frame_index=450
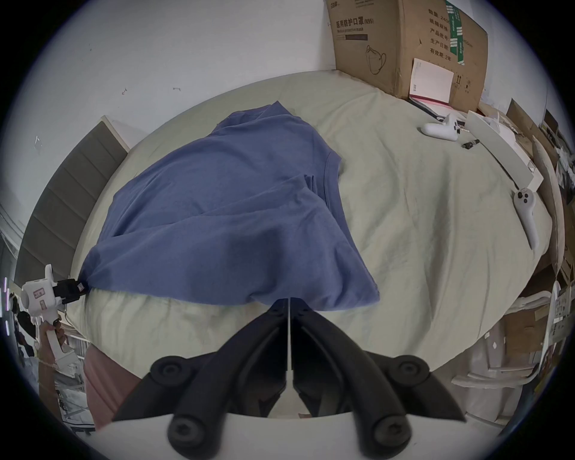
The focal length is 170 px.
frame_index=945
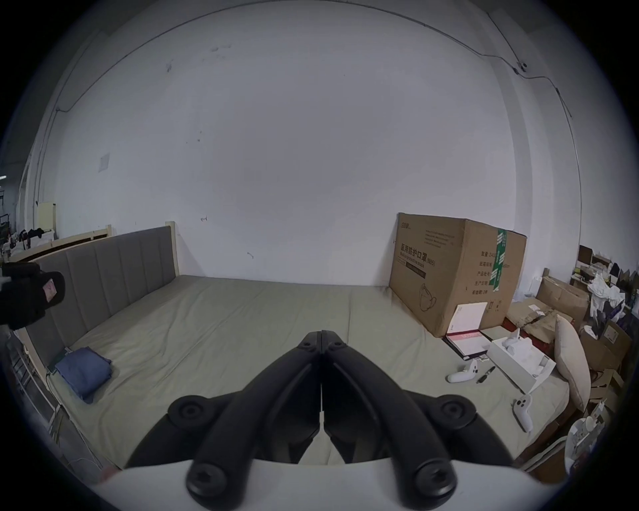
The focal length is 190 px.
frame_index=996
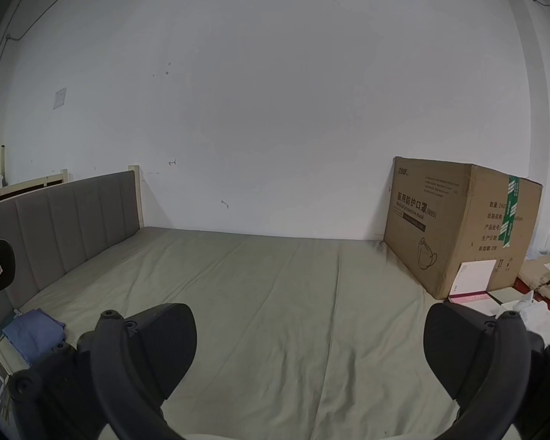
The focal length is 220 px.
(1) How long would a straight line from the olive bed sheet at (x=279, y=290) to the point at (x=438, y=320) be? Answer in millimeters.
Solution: 671
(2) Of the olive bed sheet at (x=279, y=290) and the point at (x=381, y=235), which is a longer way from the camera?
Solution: point at (x=381, y=235)
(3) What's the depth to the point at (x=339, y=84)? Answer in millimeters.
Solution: 935
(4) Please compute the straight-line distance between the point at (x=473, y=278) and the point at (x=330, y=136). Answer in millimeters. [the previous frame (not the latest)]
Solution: 1059
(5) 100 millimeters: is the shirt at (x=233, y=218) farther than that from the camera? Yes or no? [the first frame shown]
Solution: Yes
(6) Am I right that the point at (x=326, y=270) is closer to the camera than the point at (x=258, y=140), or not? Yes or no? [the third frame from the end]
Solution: Yes
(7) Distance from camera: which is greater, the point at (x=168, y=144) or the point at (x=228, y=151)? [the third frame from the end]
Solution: point at (x=168, y=144)
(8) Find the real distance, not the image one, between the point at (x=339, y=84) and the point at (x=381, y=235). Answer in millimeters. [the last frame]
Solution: 882
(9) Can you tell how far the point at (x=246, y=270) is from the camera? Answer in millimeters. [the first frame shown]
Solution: 166
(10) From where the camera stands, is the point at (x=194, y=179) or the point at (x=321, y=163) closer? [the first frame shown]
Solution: point at (x=321, y=163)
